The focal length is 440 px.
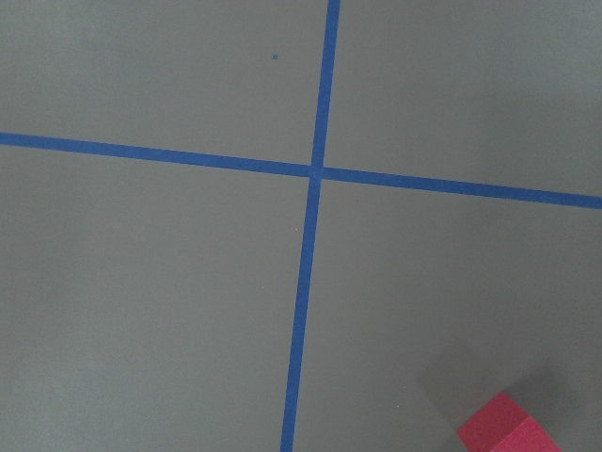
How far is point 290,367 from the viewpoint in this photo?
0.36 meters

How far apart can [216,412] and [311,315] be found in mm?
111

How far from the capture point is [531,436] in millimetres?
313

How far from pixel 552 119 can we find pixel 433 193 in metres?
0.11

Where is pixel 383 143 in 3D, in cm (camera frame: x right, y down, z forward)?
(6.7, -6.9, 35.5)

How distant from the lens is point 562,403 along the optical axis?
353 millimetres

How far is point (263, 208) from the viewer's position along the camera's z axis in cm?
35.7

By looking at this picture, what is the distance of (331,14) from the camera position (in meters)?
0.36

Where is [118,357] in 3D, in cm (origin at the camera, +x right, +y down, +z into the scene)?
(-15.0, 10.6, 35.9)

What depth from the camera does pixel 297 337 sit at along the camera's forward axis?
1.169ft

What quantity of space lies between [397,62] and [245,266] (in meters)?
0.21

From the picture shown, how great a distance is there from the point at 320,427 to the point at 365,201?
0.19m

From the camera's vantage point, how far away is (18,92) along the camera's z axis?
0.36 metres

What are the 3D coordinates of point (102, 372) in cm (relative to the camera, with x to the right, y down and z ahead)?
(-16.4, 11.9, 35.9)

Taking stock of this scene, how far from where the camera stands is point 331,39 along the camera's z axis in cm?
35.6

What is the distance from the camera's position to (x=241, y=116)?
357 millimetres

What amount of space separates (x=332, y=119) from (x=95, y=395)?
0.30 metres

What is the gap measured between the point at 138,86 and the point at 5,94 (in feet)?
0.37
